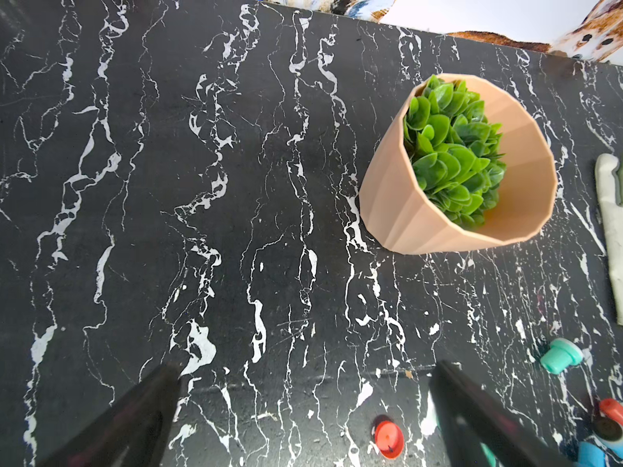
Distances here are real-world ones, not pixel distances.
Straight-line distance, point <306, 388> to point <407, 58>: 41.7 cm.
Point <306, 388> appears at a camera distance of 24.3 cm.
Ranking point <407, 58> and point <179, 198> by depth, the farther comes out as point <407, 58>.
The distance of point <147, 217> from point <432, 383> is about 26.1 cm.
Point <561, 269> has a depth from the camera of 33.7 cm.
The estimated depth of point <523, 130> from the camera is 22.1 cm.
